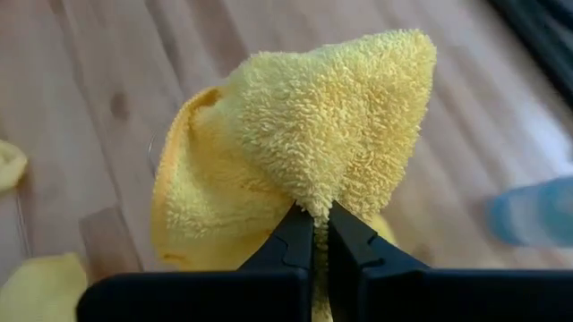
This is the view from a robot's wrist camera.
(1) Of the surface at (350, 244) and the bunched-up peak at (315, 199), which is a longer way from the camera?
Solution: bunched-up peak at (315, 199)
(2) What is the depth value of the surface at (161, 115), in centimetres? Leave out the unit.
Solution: 31
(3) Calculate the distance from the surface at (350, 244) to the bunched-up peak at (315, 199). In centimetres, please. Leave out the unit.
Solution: 3
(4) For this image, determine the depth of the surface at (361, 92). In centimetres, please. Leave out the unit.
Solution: 11
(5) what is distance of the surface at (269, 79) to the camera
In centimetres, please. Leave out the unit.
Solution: 11
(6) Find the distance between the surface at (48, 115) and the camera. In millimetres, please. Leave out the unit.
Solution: 301
